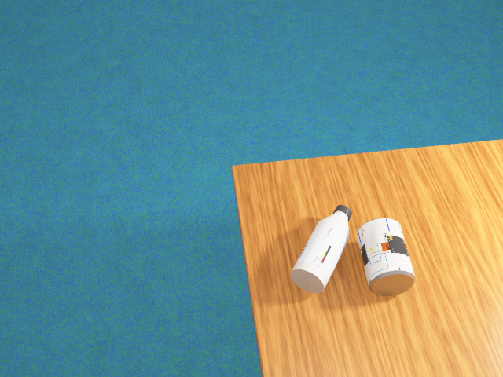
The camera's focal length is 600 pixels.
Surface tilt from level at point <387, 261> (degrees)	16°
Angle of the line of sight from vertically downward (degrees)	40°
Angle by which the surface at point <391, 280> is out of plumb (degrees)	0°
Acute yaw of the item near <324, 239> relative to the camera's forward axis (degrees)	27°
